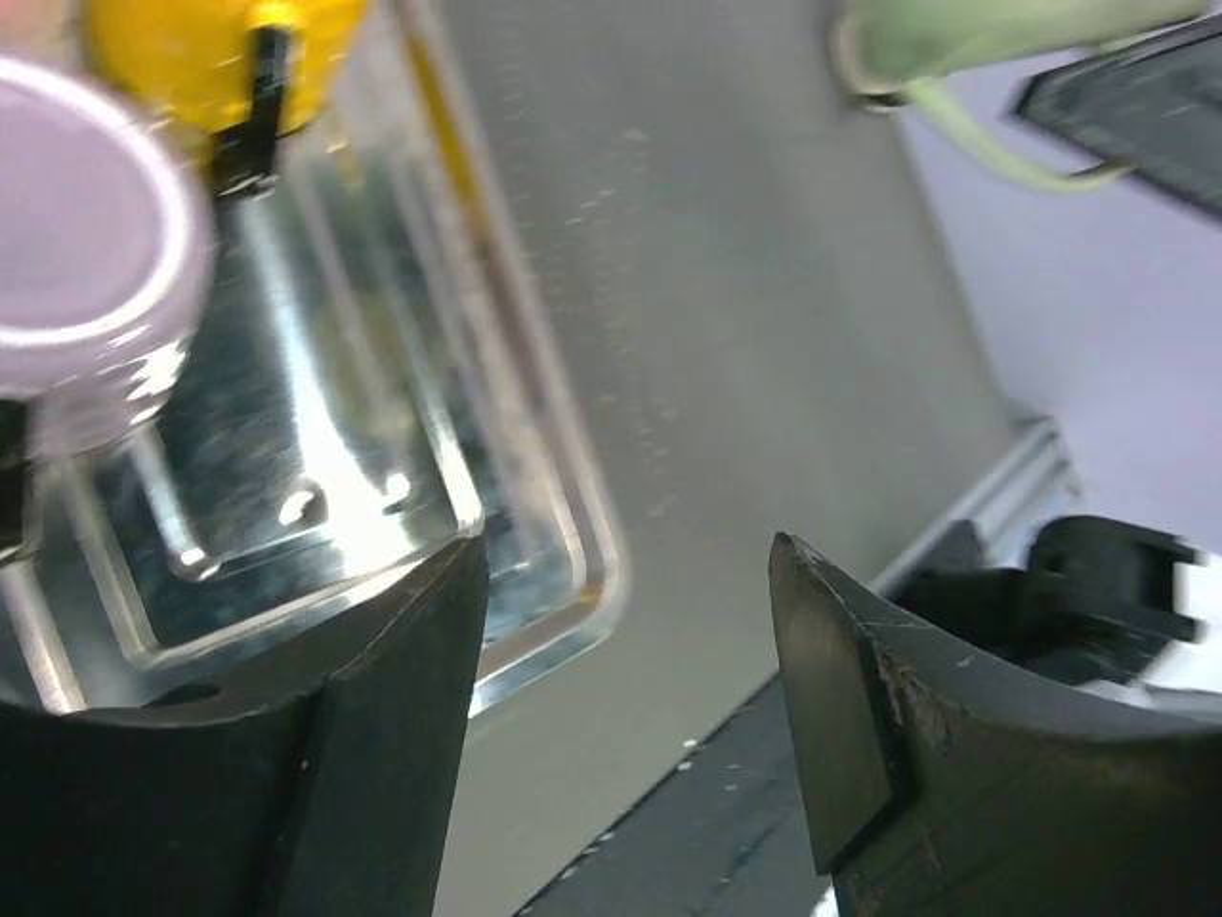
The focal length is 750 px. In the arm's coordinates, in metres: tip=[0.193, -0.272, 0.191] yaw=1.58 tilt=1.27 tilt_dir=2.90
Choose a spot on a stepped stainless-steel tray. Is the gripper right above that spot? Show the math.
Stepped stainless-steel tray: at (367, 415)
Where the gripper would land: (341, 621)
Offset right in the picture ≈ 0.000 m
Offset up in the picture ≈ 0.081 m
Picture right, in the arm's axes = (cos(yaw), sin(yaw)) = (cos(1.58), sin(1.58)) = (-0.009, 1.000)
Picture up, in the arm's axes = (-sin(yaw), cos(yaw)) = (-1.000, -0.009)
Move = offset right * picture right + offset up * picture up = 0.000 * (-0.009, 1.000) + 0.081 * (-1.000, -0.009) = (-0.081, -0.001) m
Target = tip + move = (0.193, -0.272) + (-0.081, -0.001) = (0.112, -0.273) m
Length of the move = sqrt((-0.081)^2 + (-0.001)^2) = 0.081 m
Lined up (within 0.02 m)? 0.081 >= 0.02, so no
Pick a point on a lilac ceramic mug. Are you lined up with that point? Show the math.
Lilac ceramic mug: at (107, 243)
Where the gripper would land: (341, 621)
Offset right in the picture ≈ -0.095 m
Offset up in the picture ≈ 0.077 m
Picture right, in the arm's axes = (cos(yaw), sin(yaw)) = (cos(1.58), sin(1.58)) = (-0.009, 1.000)
Picture up, in the arm's axes = (-sin(yaw), cos(yaw)) = (-1.000, -0.009)
Move = offset right * picture right + offset up * picture up = -0.095 * (-0.009, 1.000) + 0.077 * (-1.000, -0.009) = (-0.076, -0.096) m
Target = tip + move = (0.193, -0.272) + (-0.076, -0.096) = (0.117, -0.368) m
Length of the move = sqrt((-0.076)^2 + (-0.096)^2) = 0.122 m
Lined up (within 0.02 m)? 0.122 >= 0.02, so no
